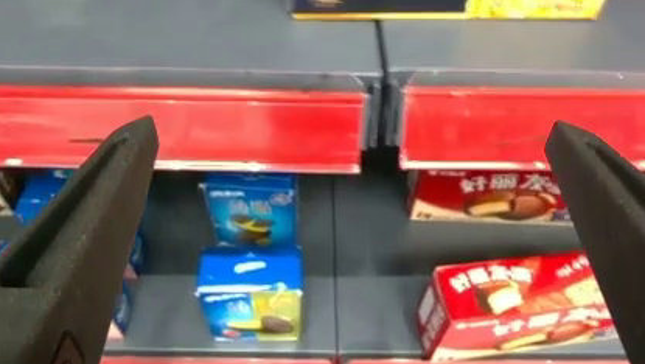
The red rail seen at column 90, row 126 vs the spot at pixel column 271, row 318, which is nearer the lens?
The red rail seen at column 90, row 126
